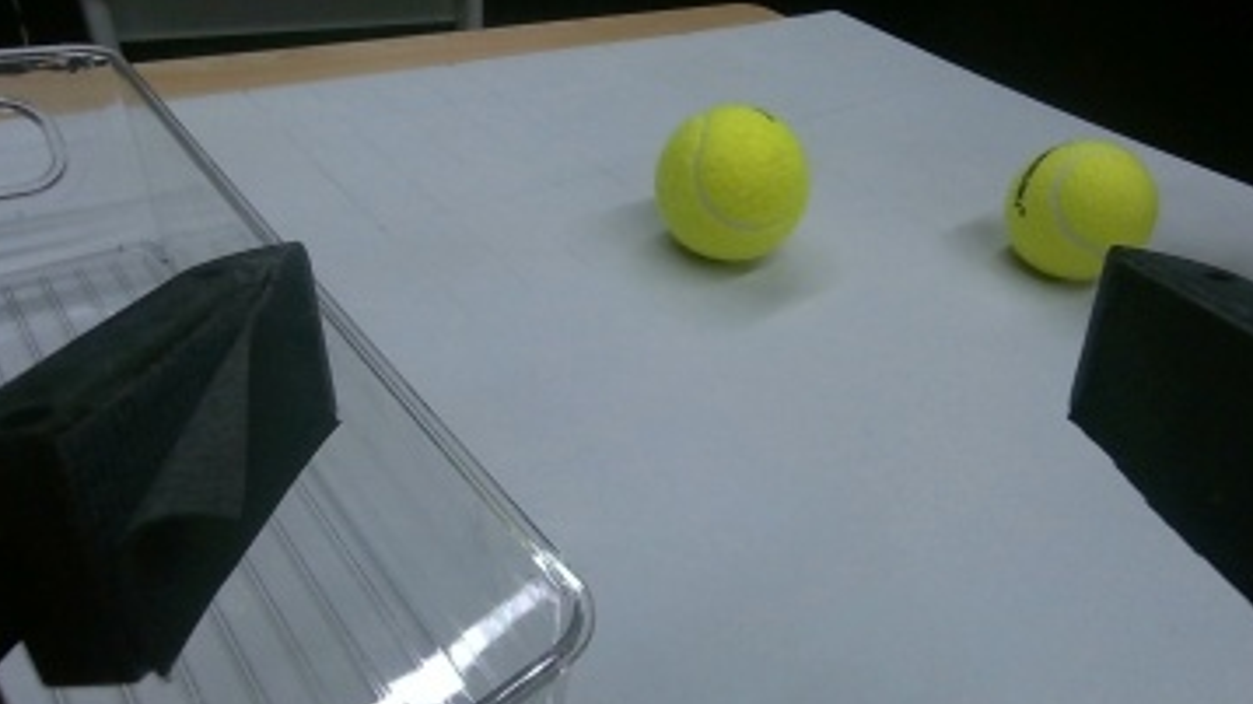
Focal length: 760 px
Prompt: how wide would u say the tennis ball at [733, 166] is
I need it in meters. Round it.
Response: 0.06

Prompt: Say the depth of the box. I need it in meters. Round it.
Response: 0.18

